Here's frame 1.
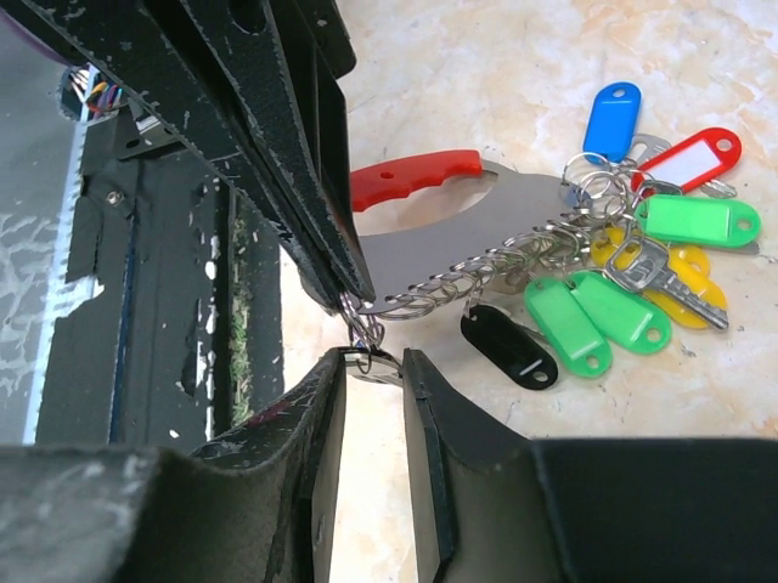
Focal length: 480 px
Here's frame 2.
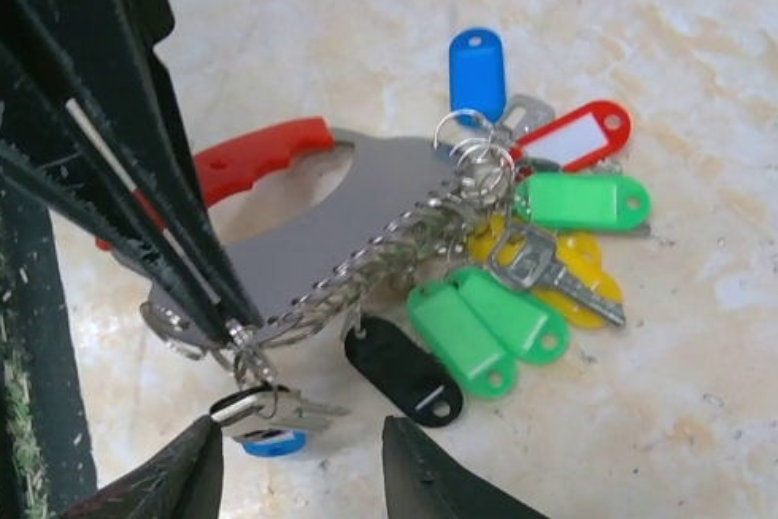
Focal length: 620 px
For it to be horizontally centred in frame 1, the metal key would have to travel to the left.
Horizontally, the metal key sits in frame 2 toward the left.
